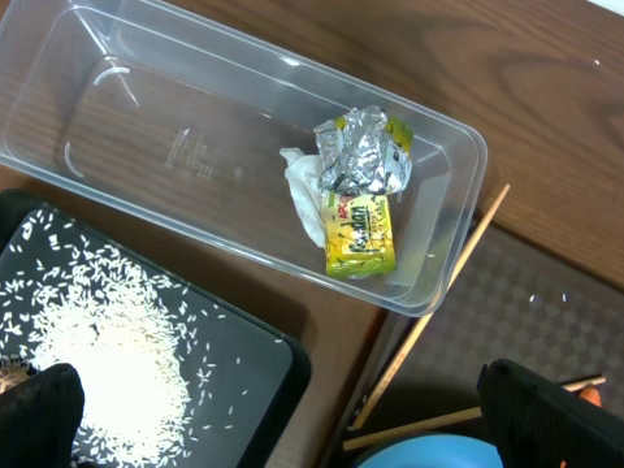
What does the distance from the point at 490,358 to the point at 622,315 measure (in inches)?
5.21

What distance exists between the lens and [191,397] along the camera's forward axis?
33.3 cm

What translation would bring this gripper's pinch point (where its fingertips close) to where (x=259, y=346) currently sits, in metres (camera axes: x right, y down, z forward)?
(-0.036, 0.058, 0.250)

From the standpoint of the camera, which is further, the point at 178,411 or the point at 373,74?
the point at 373,74

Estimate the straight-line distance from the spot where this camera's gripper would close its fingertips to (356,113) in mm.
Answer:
227

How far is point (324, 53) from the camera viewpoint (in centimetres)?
38.0

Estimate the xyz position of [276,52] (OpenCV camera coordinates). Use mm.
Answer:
(-23, -117, 272)

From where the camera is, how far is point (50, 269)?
0.323 meters

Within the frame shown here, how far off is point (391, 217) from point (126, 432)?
0.279 metres

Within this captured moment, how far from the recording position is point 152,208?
0.343 metres

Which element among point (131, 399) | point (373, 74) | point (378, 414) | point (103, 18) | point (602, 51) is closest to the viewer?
point (103, 18)

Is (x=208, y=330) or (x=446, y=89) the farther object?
(x=446, y=89)

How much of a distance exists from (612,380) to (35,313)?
49.8 centimetres

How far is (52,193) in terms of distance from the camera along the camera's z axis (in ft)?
1.084

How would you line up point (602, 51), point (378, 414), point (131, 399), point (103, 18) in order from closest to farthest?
point (103, 18), point (131, 399), point (378, 414), point (602, 51)

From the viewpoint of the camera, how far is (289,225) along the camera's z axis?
359 millimetres

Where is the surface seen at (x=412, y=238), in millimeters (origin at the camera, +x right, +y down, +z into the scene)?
(79, 4, 342)

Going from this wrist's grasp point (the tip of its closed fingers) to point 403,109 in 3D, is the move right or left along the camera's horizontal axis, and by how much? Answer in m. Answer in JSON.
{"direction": "right", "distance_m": 0.068}

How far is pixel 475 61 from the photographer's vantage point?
40.3cm

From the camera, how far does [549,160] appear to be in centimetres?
40.6

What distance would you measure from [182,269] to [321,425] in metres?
0.173

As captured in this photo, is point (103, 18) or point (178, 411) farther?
point (178, 411)

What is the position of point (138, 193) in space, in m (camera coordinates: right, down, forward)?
(-0.145, -0.034, 0.342)

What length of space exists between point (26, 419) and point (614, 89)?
519 mm

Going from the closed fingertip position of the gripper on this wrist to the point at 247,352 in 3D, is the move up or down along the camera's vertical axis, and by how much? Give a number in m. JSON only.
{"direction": "down", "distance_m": 0.064}

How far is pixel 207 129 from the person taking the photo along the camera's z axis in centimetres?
35.4

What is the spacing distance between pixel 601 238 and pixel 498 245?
10.8 cm
